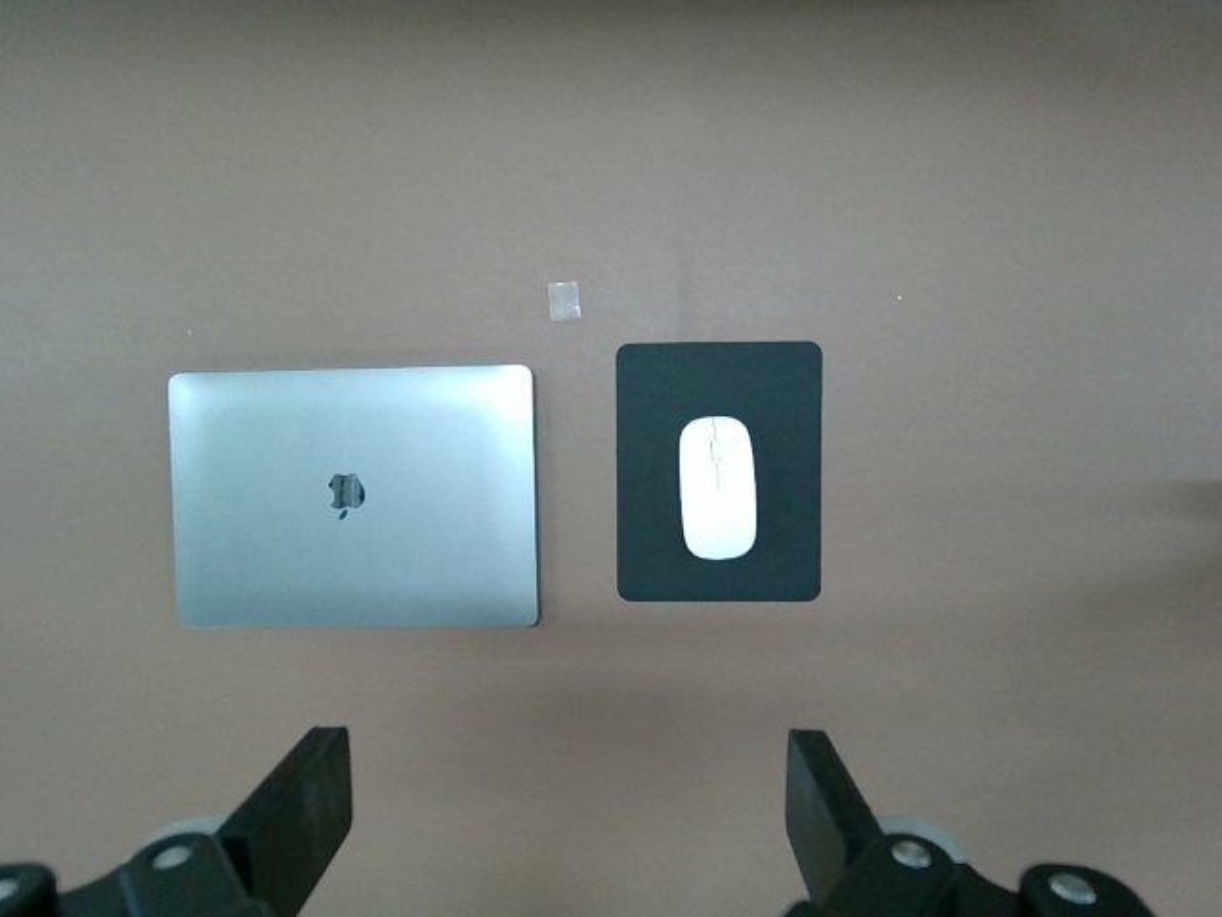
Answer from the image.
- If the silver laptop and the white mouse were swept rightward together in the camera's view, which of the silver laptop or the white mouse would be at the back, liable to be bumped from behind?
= the silver laptop
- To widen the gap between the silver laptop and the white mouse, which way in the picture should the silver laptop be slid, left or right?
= left
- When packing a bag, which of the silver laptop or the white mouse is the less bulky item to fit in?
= the white mouse
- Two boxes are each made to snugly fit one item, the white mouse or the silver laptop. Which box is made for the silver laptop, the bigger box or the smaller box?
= the bigger box
